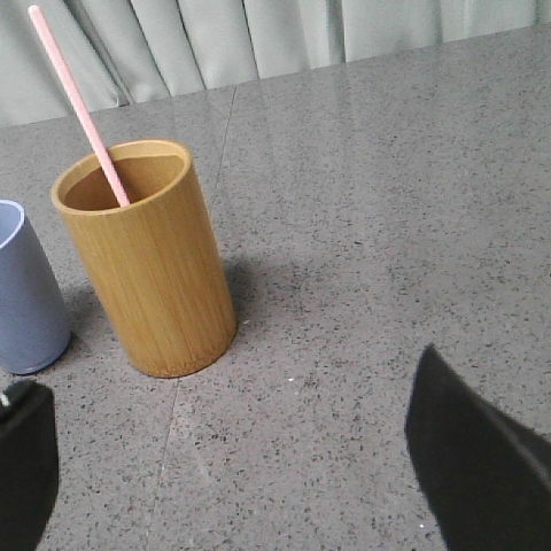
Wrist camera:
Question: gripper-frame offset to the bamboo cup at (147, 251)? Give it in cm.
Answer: It's 4.2cm left, 3.1cm down and 18.9cm forward in the gripper's frame.

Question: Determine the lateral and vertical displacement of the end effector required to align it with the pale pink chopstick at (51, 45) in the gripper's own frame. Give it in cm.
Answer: The gripper should go 9.8cm left and 7.3cm up.

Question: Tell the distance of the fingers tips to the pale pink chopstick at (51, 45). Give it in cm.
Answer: 27.2cm from the fingertips.

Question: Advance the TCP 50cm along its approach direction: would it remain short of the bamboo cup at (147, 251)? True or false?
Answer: False.

